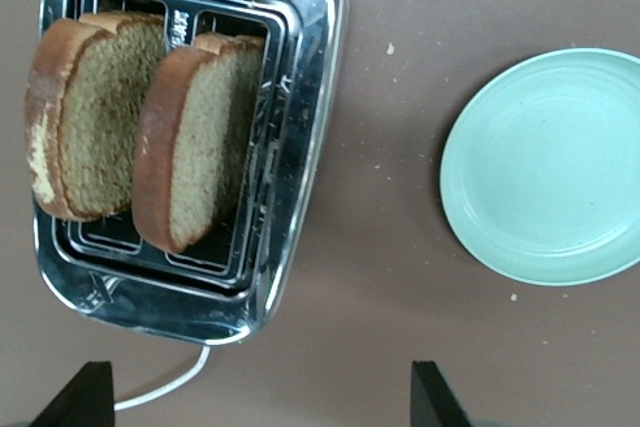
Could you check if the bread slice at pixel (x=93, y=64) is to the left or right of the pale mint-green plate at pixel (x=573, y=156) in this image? left
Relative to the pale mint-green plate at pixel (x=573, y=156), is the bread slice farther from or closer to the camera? closer
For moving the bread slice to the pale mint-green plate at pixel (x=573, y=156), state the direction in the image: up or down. down
